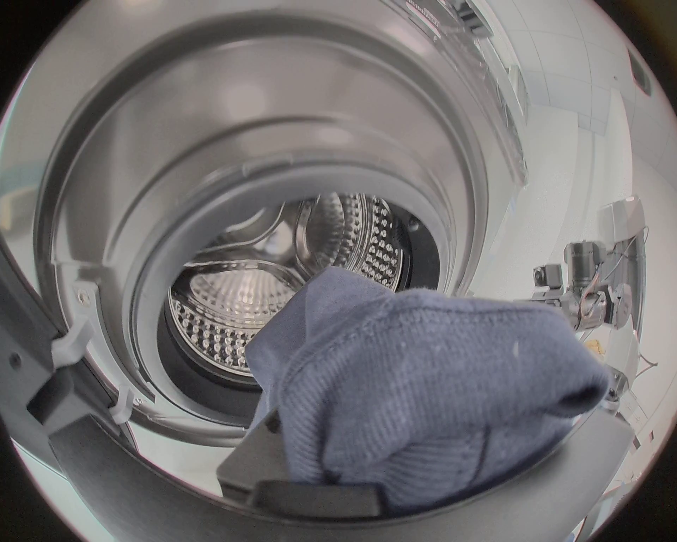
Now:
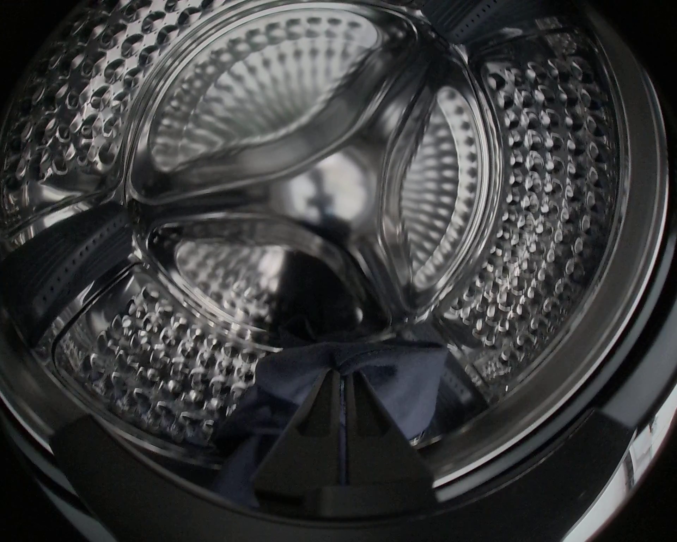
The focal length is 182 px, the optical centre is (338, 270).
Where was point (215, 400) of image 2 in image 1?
[231, 356]
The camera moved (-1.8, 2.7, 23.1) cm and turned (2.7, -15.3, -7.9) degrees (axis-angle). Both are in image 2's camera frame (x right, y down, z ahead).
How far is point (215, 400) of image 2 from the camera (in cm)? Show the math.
Same point in image 1: (231, 356)
Lens distortion: too large to triangulate
Estimated depth ≈ 16.2 cm
